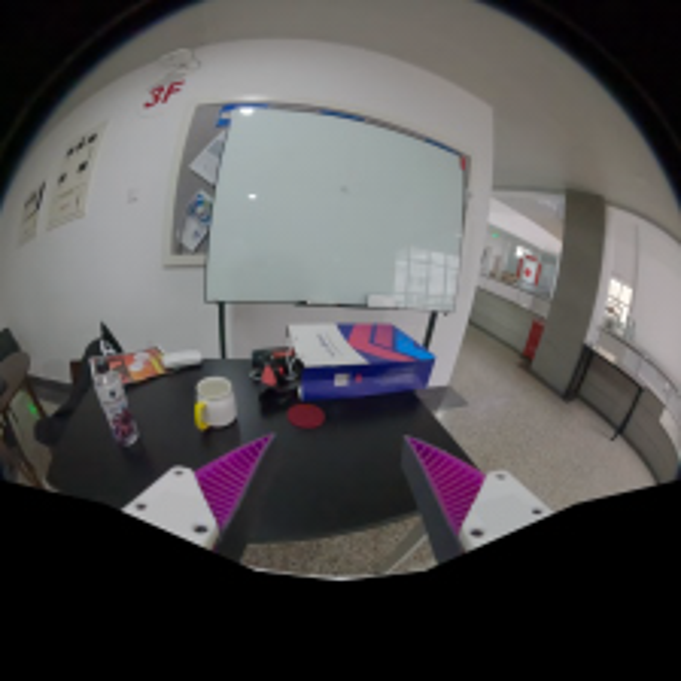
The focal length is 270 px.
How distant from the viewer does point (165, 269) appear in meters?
1.25

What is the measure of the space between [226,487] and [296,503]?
0.37 meters

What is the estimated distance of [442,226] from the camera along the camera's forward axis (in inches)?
46.53

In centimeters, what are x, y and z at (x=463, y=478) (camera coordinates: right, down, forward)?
(5.6, 6.3, 9.9)

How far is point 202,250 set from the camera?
49.69 inches

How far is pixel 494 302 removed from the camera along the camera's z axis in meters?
4.20

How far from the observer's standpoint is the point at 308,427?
0.58m

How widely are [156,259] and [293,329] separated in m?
1.06

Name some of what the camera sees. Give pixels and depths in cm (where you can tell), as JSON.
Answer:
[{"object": "whiteboard", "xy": [335, 208], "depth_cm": 102.3}, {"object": "yellow cup", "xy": [214, 399], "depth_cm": 49.7}, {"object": "clear bottle", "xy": [114, 396]}, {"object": "dark table", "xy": [335, 451], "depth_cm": 52.4}]

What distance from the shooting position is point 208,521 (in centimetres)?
6.4

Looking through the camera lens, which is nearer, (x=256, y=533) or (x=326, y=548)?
(x=256, y=533)

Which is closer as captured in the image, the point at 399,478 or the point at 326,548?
the point at 399,478

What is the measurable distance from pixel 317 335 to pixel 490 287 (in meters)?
4.62

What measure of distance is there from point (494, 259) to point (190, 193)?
481.1 cm

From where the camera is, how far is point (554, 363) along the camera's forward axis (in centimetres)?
261.9

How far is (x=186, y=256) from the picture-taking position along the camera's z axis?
49.03 inches

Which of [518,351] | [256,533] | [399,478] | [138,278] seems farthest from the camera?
[518,351]

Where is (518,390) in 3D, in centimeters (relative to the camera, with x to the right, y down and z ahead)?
(203.6, 58.7, 251.2)
